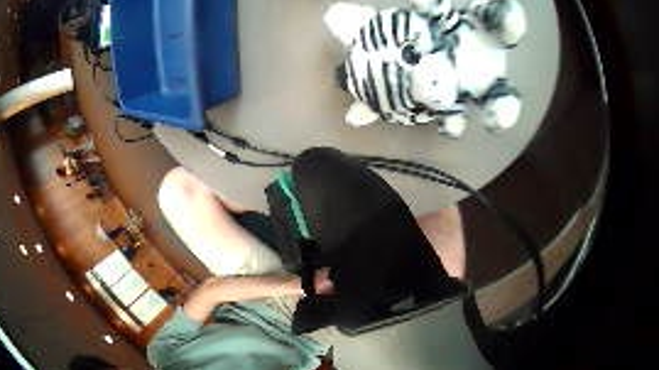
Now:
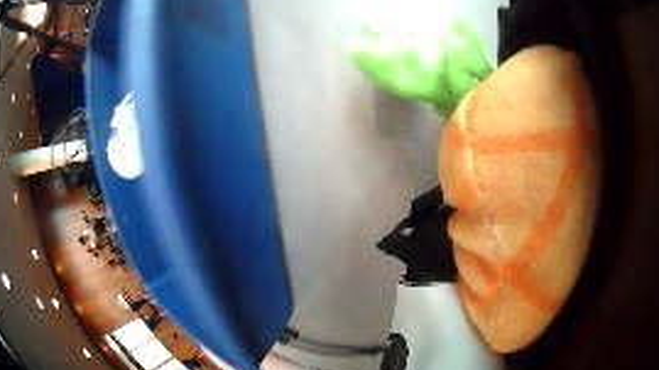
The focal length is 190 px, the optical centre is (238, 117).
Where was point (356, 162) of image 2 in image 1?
out of view
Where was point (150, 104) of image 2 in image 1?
out of view
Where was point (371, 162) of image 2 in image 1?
out of view
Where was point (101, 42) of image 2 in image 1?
out of view
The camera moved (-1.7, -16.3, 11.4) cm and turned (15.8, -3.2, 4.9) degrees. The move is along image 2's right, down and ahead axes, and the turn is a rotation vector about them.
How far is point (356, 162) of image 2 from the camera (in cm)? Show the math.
In image 1: out of view, so can't triangulate
Depth by eye ~ 11.2 cm
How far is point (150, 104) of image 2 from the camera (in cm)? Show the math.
In image 1: out of view, so can't triangulate
Depth by eye ~ 6.8 cm
